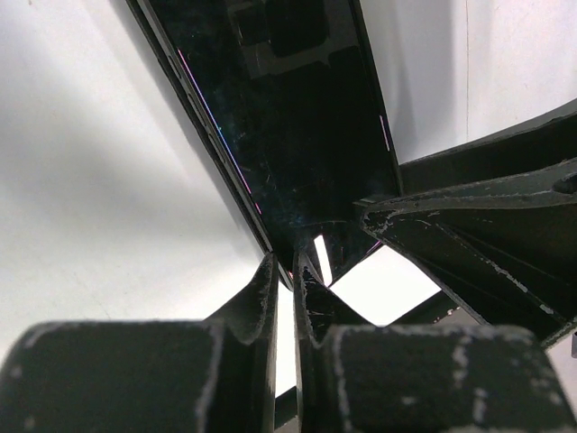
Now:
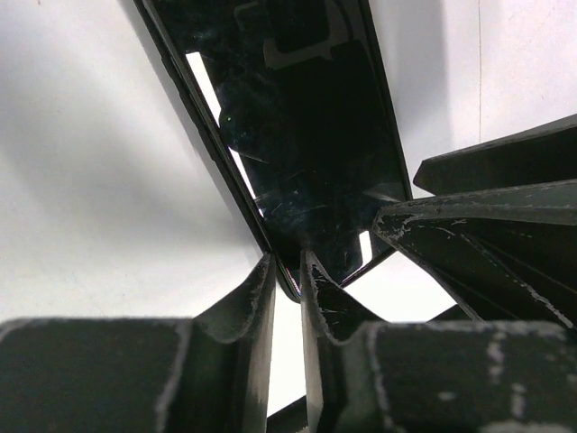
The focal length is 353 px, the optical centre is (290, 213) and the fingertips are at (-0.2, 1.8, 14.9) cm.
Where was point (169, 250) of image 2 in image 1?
[169, 247]
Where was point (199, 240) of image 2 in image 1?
[198, 236]
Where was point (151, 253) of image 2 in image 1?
[151, 251]
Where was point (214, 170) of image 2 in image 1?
[212, 169]
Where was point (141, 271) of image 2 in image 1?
[142, 269]
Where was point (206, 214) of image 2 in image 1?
[204, 211]
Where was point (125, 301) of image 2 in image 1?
[128, 299]
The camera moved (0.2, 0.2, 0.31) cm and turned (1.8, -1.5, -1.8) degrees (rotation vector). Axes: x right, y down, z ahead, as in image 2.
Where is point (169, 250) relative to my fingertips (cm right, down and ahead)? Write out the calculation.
In image 1: (169, 247)
Lens distortion: small
Without the rotation = (169, 247) rotated by (-1.8, 1.5, 1.8) degrees = (178, 254)
Parallax in x = 178 − 169 = 9 px, too small to triangulate
Depth ≈ 13.3 cm
Right of the camera = (x − centre x) × depth ÷ focal length = (169 − 290) × 13.3 ÷ 353 = -4.6 cm
Down from the camera = (y − centre y) × depth ÷ focal length = (250 − 213) × 13.3 ÷ 353 = 1.4 cm
Offset = (right, down, depth) − fingertips = (-4.6, 1.4, 13.3) − (-0.2, 1.8, 14.9) = (-4.4, -0.4, -1.6) cm
Would closing now pinch that exact spot? maybe
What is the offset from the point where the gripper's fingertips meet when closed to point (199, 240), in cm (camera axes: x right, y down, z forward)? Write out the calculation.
In image 1: (198, 236)
Lens distortion: small
Without the rotation = (198, 236) rotated by (-1.8, 1.5, 1.8) degrees = (207, 244)
Parallax in x = 207 − 199 = 8 px, too small to triangulate
Depth ≈ 13.6 cm
Right of the camera = (x − centre x) × depth ÷ focal length = (199 − 290) × 13.6 ÷ 353 = -3.5 cm
Down from the camera = (y − centre y) × depth ÷ focal length = (240 − 213) × 13.6 ÷ 353 = 1.0 cm
Offset = (right, down, depth) − fingertips = (-3.5, 1.0, 13.6) − (-0.2, 1.8, 14.9) = (-3.3, -0.8, -1.3) cm
Would closing now pinch that exact spot? maybe
